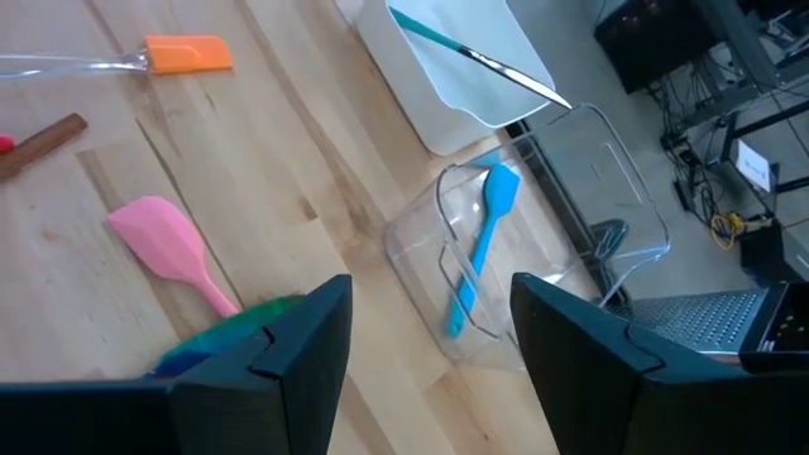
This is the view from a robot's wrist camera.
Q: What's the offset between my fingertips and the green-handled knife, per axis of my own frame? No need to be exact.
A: Right: 14 centimetres / up: 4 centimetres / forward: 35 centimetres.
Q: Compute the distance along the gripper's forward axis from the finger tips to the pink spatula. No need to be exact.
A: Around 17 centimetres.
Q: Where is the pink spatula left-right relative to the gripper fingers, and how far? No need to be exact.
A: Left: 18 centimetres.
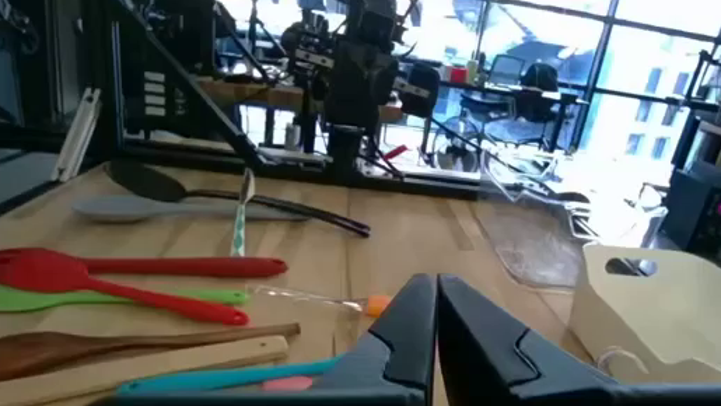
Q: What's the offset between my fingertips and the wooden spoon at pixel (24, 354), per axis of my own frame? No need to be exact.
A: Left: 26 centimetres / down: 13 centimetres / forward: 15 centimetres.
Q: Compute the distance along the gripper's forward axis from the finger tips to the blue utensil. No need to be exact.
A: Around 16 centimetres.
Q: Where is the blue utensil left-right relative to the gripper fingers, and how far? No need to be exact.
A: Left: 14 centimetres.
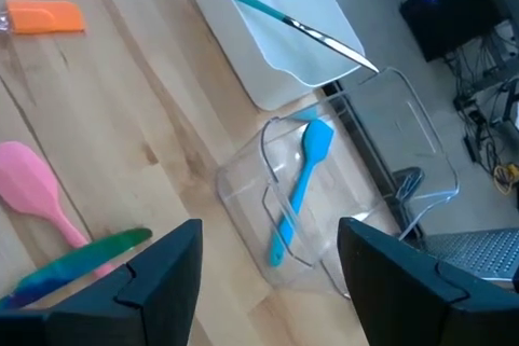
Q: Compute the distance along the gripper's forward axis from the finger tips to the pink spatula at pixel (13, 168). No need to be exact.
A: Around 16 centimetres.
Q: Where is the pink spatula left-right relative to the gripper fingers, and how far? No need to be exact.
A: Left: 19 centimetres.
